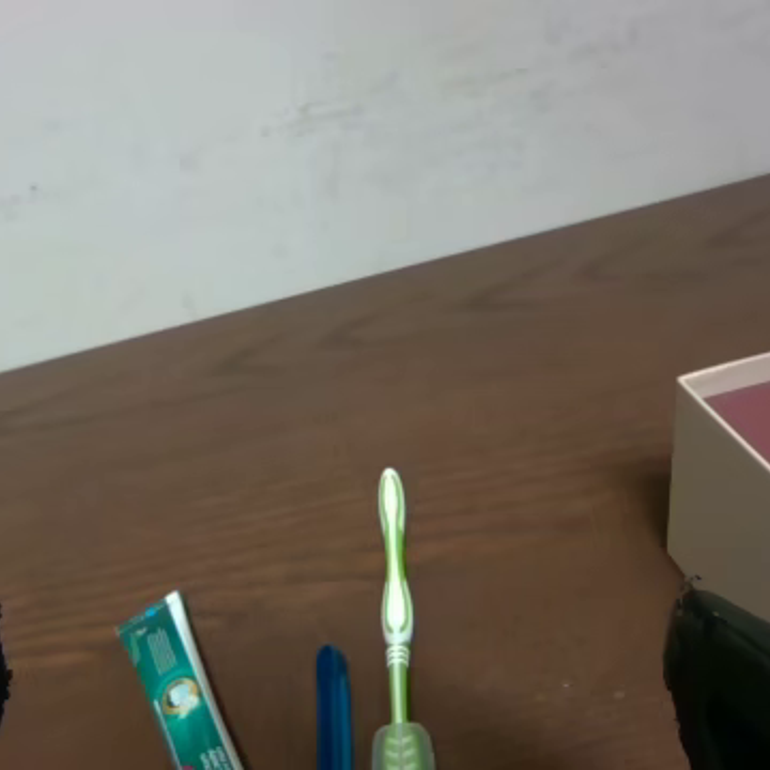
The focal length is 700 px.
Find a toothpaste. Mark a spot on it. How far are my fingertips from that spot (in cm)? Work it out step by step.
Where the fingertips would meet: pixel (315, 632), depth ≈ 9.5 cm
Toothpaste: pixel (157, 634), depth ≈ 31.3 cm
Forward = object depth − fingertip depth = 31.3 − 9.5 = 21.8 cm
Right of the fingertips ≈ -7.4 cm
Down from the fingertips ≈ 7.8 cm
Distance = √(forward² + right² + down²) = √(21.8² + (-7.4)² + 7.8²) = 24.3 cm
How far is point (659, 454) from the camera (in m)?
0.358
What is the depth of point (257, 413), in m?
0.478
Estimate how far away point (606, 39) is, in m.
0.553
